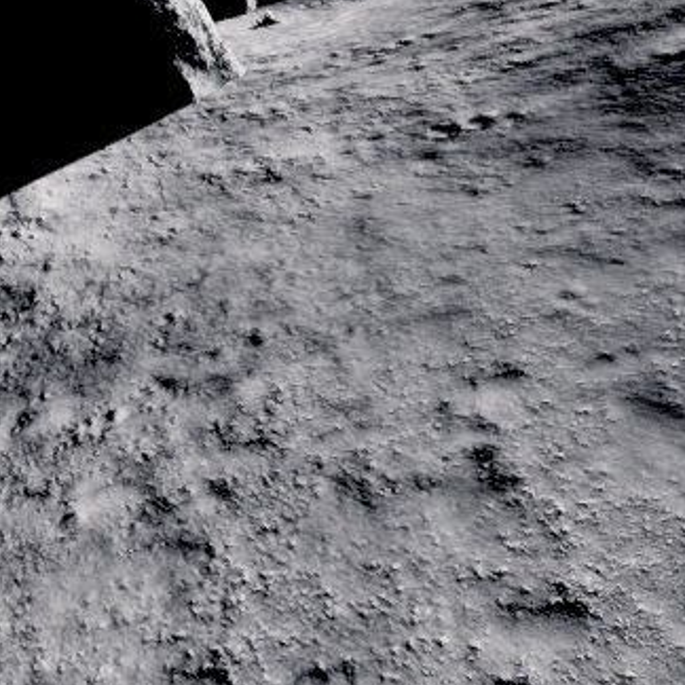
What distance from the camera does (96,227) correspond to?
73.8 feet

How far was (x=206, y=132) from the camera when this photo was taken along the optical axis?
27.6 m

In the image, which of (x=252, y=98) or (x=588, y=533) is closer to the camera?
(x=588, y=533)

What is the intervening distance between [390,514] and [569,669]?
3.12 m

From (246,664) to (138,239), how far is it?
50.7 feet

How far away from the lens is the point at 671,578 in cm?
644

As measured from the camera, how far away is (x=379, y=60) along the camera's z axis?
2764cm

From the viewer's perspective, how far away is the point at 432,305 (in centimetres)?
1244

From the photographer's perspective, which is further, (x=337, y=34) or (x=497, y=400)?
(x=337, y=34)

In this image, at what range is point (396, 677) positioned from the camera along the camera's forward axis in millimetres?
6685

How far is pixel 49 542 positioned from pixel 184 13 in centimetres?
2714

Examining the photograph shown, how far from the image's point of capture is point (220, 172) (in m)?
23.0

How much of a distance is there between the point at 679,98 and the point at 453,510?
1164 cm

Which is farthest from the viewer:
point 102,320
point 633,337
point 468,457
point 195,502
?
point 102,320

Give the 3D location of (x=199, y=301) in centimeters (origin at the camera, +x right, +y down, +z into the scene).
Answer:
(-328, -86, 1610)

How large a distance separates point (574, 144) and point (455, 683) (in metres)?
12.5

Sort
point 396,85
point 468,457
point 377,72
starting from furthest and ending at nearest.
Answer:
point 377,72 → point 396,85 → point 468,457

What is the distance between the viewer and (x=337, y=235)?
16369 millimetres

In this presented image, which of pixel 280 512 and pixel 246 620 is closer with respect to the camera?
pixel 246 620

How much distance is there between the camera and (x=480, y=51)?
23.6 metres

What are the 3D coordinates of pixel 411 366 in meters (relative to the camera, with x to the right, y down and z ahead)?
(1.15, 0.45, 11.16)

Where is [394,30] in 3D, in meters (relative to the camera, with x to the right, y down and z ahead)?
(2.30, -13.13, 30.96)

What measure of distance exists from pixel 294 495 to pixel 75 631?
137 inches
